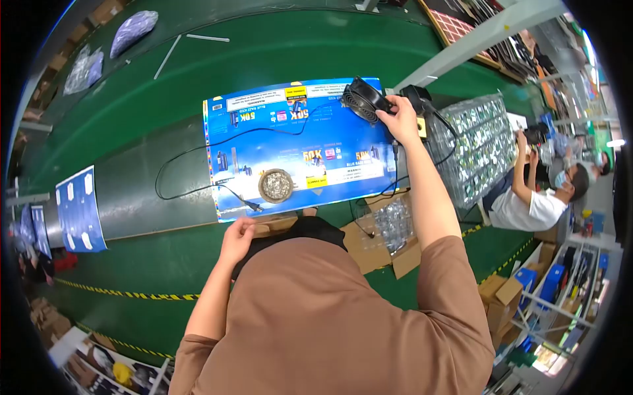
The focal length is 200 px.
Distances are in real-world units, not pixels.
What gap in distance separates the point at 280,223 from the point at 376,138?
68.3 centimetres

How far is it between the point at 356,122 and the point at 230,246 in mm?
482

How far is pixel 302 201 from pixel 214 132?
12.97 inches

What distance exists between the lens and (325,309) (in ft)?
0.775

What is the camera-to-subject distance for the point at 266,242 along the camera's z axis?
464 millimetres

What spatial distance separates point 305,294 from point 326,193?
1.172ft

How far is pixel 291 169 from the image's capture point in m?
0.564

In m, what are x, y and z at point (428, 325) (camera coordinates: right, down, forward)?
(0.131, 0.153, 0.179)

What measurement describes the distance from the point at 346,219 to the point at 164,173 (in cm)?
102.0

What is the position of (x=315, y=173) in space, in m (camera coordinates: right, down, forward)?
(-0.008, -0.065, 0.572)

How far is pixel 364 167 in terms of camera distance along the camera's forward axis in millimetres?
592

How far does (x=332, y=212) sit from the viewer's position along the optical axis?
4.046 feet

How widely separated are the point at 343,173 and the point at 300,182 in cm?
12.7

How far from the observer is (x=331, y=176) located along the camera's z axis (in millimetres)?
578

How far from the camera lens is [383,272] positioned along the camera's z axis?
1.358 meters

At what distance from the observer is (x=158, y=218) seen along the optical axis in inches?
20.48

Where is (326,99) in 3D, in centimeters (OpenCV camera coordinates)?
(2.4, -28.9, 55.4)

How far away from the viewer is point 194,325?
0.282 m
